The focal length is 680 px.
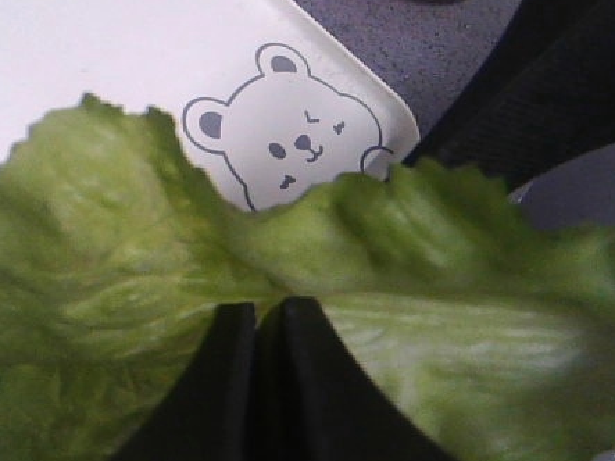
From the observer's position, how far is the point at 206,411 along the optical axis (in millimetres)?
83

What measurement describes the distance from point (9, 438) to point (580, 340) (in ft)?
0.34

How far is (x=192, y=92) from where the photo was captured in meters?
0.36

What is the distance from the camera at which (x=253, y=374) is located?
9.9 cm

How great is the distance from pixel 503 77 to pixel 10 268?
0.10 meters

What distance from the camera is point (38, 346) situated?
116 mm

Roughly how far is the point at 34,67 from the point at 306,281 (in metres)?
0.26

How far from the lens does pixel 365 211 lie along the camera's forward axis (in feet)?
0.42

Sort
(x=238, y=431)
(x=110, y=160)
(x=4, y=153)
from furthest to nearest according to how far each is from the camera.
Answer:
(x=4, y=153) → (x=110, y=160) → (x=238, y=431)

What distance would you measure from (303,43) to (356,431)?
1.174 feet

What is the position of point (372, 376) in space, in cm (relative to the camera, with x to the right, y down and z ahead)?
(1.1, 2.5, 12.1)

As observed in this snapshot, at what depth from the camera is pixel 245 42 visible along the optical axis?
1.281 feet

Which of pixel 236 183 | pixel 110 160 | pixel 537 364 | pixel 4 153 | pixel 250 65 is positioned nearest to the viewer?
pixel 110 160

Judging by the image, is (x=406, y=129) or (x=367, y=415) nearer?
(x=367, y=415)

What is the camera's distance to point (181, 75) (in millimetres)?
360

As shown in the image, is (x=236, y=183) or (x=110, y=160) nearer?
(x=110, y=160)

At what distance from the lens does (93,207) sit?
10.7cm

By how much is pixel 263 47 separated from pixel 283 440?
318 millimetres

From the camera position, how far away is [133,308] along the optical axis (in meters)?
0.12

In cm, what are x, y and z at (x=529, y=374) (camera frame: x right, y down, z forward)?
(3.9, 2.5, 12.6)

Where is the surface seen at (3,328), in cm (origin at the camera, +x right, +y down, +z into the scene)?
(-5.1, 1.7, 11.5)

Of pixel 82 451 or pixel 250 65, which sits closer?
pixel 82 451

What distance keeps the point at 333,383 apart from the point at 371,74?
338 mm
